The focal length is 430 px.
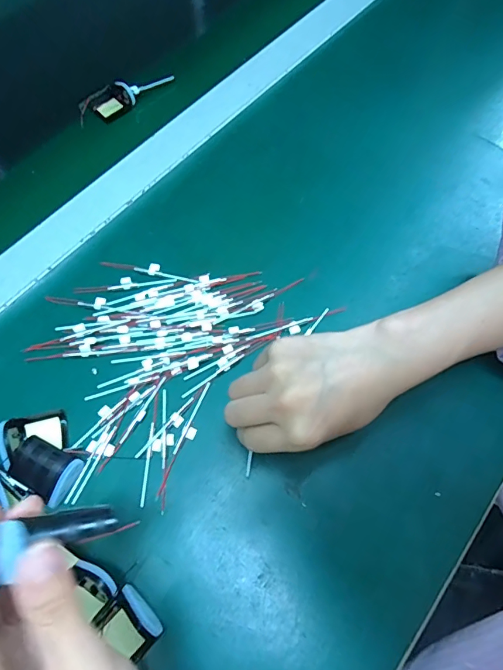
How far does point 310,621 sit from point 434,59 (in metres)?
0.676

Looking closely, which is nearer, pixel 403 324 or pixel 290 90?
pixel 403 324

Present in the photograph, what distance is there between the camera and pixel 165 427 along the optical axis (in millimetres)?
325

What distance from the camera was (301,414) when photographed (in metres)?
0.253

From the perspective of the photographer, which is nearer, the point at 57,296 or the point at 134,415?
the point at 134,415

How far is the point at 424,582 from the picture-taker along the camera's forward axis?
0.967 feet

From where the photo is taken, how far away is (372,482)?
0.317 m

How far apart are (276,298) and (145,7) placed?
5.012 feet

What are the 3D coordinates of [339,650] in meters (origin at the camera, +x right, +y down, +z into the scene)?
(0.058, 0.210, 0.283)

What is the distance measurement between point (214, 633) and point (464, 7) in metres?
0.819

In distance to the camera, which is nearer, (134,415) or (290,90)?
(134,415)

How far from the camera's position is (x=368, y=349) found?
0.273m

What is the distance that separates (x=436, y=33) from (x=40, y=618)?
2.477 feet

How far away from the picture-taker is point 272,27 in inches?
60.85

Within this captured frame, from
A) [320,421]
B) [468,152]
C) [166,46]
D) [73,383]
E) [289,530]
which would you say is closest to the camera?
[320,421]

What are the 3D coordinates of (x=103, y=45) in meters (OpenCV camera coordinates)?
(-0.479, -0.936, 1.378)

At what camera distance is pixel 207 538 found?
11.81 inches

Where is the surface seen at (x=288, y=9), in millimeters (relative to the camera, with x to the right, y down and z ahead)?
(126, -1122, 1467)

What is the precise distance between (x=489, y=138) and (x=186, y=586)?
507 mm

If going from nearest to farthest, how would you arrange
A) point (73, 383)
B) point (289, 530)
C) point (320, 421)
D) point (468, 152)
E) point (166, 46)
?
point (320, 421), point (289, 530), point (73, 383), point (468, 152), point (166, 46)

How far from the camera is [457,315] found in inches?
11.09

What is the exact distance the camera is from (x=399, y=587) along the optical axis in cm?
29.5

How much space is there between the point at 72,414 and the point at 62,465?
4.3 cm
